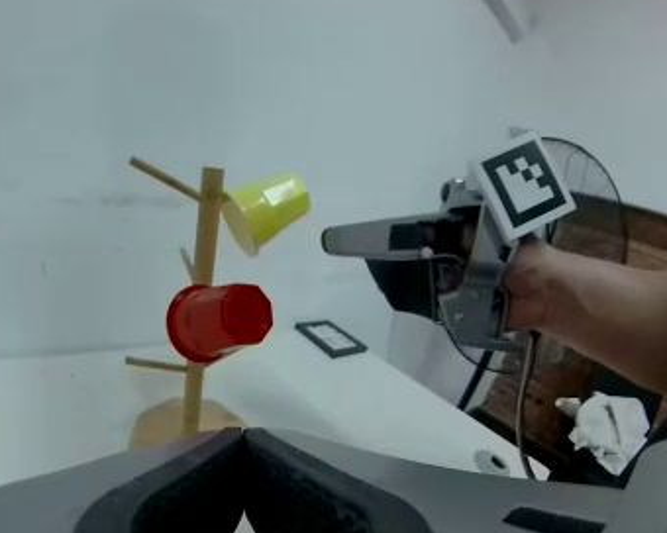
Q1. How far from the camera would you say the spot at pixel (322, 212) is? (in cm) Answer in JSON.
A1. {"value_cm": 72.1}

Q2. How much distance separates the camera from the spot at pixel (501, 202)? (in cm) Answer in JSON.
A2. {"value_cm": 21.0}

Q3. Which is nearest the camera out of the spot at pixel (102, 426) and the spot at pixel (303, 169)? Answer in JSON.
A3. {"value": "spot at pixel (102, 426)"}

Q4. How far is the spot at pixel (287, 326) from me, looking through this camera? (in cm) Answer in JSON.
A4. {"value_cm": 73.9}

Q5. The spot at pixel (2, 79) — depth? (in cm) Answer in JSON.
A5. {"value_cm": 22.0}

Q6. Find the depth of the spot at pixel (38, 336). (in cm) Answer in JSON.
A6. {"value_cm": 33.5}

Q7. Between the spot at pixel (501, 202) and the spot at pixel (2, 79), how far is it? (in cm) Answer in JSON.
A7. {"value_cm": 62.7}

